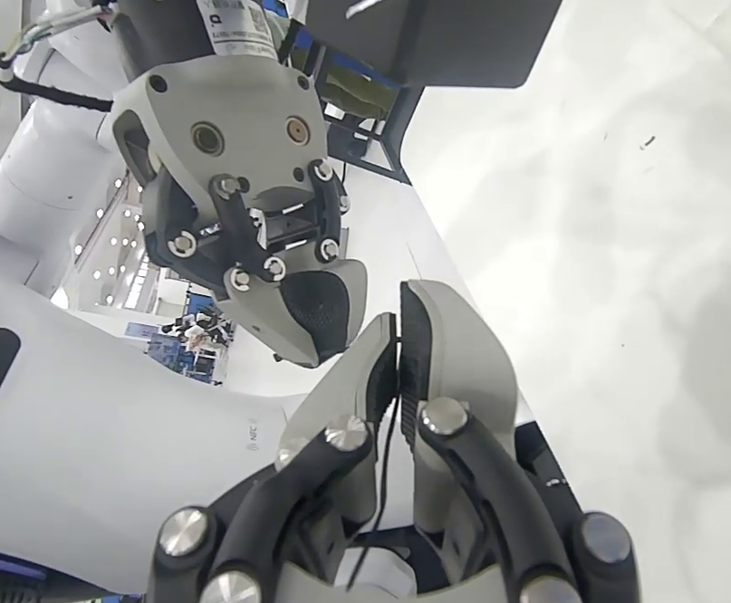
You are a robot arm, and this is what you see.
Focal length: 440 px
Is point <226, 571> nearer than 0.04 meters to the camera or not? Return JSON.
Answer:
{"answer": false}
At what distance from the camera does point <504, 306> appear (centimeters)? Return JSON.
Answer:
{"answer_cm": 39.2}
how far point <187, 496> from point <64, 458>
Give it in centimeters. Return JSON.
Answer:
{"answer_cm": 10.6}
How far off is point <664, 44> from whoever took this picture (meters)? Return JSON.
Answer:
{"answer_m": 0.295}
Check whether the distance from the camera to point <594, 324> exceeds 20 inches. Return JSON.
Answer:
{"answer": false}
